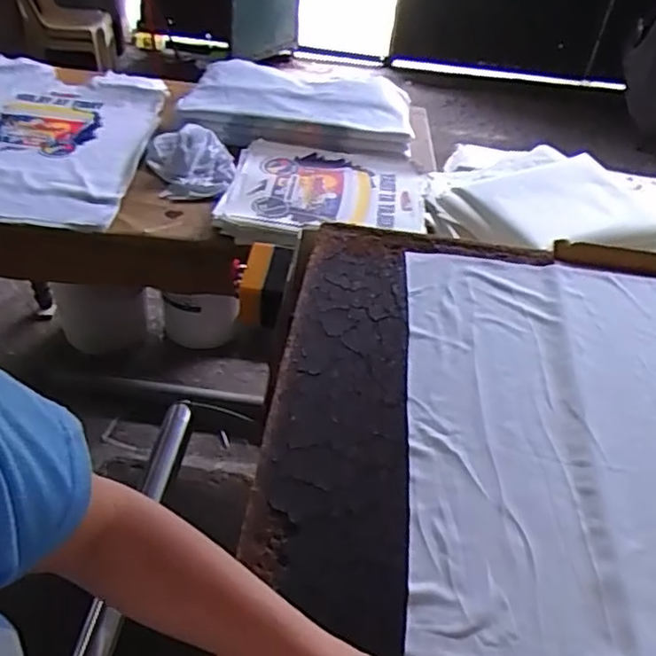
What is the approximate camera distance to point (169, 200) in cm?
132.9

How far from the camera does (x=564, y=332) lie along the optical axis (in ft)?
2.630

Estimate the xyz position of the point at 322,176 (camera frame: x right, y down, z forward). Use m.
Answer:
(-0.012, -0.323, 1.390)

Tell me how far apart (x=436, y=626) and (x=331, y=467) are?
17.1 cm

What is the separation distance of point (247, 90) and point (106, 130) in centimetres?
35.8

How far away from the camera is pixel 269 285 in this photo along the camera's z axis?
939 millimetres

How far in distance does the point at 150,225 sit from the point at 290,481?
30.51 inches

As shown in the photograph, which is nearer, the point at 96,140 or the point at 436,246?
the point at 436,246

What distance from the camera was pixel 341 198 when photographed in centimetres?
135.0

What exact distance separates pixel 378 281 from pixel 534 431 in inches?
11.22

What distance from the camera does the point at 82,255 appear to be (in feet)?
4.135

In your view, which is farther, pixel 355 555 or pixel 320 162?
pixel 320 162

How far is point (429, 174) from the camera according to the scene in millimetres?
1442

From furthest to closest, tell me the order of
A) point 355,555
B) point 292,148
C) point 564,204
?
1. point 292,148
2. point 564,204
3. point 355,555

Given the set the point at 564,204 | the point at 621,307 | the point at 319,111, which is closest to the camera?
the point at 621,307

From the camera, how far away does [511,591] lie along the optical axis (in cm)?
56.2

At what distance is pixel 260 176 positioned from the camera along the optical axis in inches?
54.22

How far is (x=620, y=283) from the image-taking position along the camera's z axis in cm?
89.3

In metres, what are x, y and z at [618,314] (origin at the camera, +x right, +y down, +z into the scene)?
(0.374, -0.018, 0.839)

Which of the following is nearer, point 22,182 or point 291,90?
point 22,182

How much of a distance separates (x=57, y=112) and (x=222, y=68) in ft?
1.399

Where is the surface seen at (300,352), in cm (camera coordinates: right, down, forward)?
(-3.1, 2.8, 75.1)

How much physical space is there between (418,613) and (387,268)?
0.470 m
